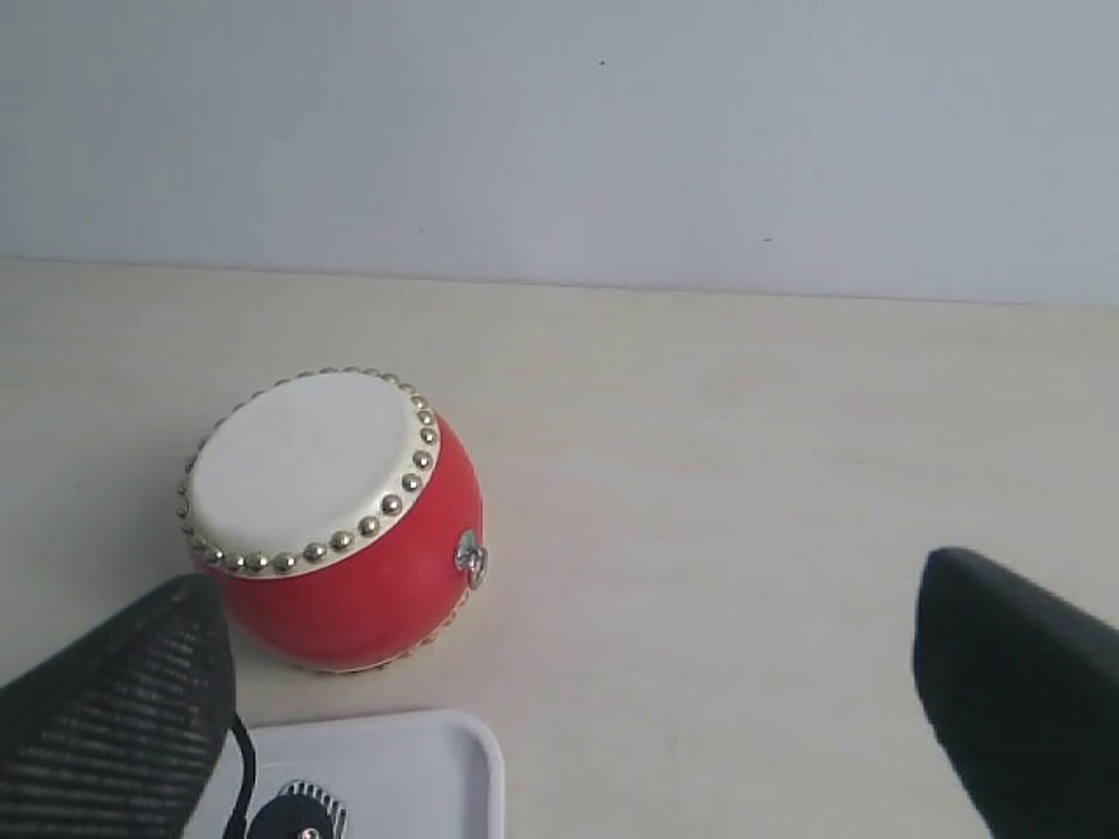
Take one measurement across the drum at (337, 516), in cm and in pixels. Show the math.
Physical span ≈ 14.9 cm
Edges: (254, 395), (424, 642)
Span in the image = √((424 - 254)² + (642 - 395)²) = 300 px
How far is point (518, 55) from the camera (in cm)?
52.0
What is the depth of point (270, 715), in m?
0.426
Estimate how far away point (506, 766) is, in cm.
38.8
